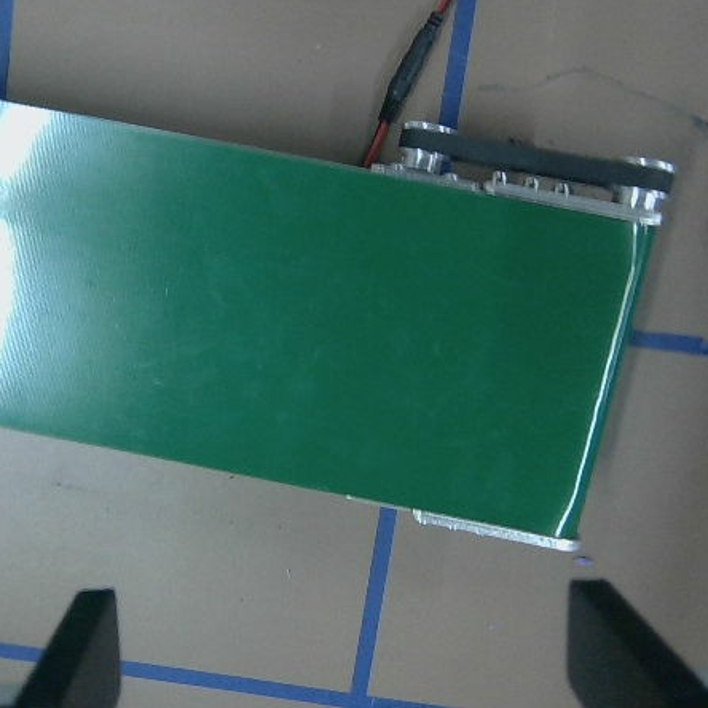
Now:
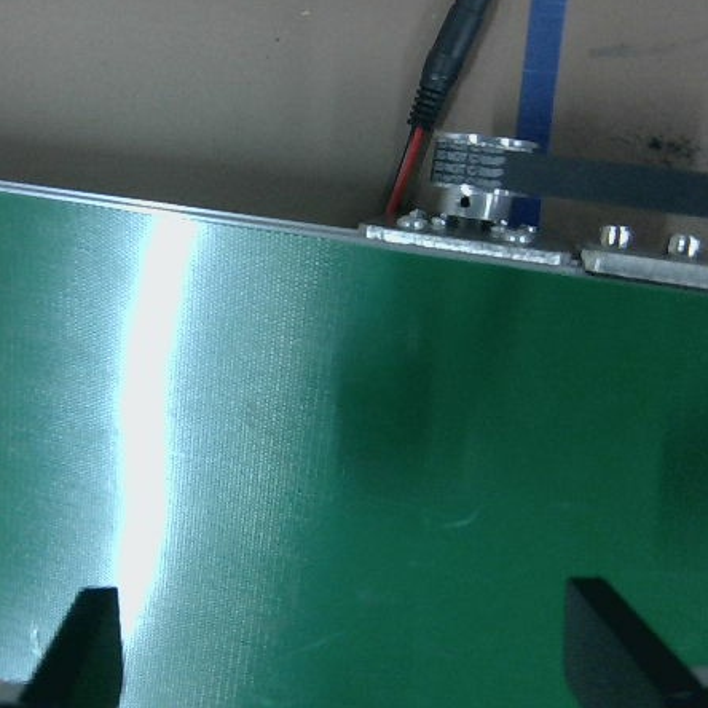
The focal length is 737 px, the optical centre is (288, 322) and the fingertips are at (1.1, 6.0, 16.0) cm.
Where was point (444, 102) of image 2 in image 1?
[399, 107]
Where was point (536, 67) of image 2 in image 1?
[450, 92]
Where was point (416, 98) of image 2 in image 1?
[384, 102]
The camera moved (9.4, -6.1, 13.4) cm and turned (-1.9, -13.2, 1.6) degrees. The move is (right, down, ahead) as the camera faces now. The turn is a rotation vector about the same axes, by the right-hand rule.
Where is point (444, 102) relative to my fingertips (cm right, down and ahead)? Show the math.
Same point in image 1: (399, 107)
Lens distortion: small
Corrected for the turn = (399, 107) rotated by (1.9, 13.2, -1.6) degrees = (577, 60)
Disparity in x = 577 - 444 = 133 px
Pixels from centre = 577 - 288 = 289 px
Depth = (focal length × move right - pixels from centre × move ahead) / disparity = (737 × 9.4 - 289 × 13.4) / 133 = (6927.8 - 3872.6) / 133 = 3055.2 / 133 = 23.0 cm
Right of the camera = (x - centre x) × depth / focal length = (444 - 288) × 23.0 / 737 = 4.9 cm
Down from the camera = (y - centre y) × depth / focal length = (102 - 322) × 23.0 / 737 = -6.9 cm
From the fingertips = (right, down, depth) - fingertips = (4.9, -6.9, 23.0) - (1.1, 6.0, 16.0) = (3.8, -12.9, 7.0) cm
Between the fingers? no
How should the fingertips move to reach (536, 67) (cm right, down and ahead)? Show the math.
Same point in image 1: (450, 92)
Lens distortion: small
Corrected for the turn = (450, 92) rotated by (1.9, 13.2, -1.6) degrees = (636, 37)
Disparity in x = 636 - 536 = 100 px
Pixels from centre = 636 - 288 = 348 px
Depth = (focal length × move right - pixels from centre × move ahead) / disparity = (737 × 9.4 - 348 × 13.4) / 100 = (6927.8 - 4663.2) / 100 = 2264.6 / 100 = 22.6 cm
Right of the camera = (x - centre x) × depth / focal length = (536 - 288) × 22.6 / 737 = 7.6 cm
Down from the camera = (y - centre y) × depth / focal length = (67 - 322) × 22.6 / 737 = -7.8 cm
From the fingertips = (right, down, depth) - fingertips = (7.6, -7.8, 22.6) - (1.1, 6.0, 16.0) = (6.5, -13.8, 6.6) cm
Between the fingers? no
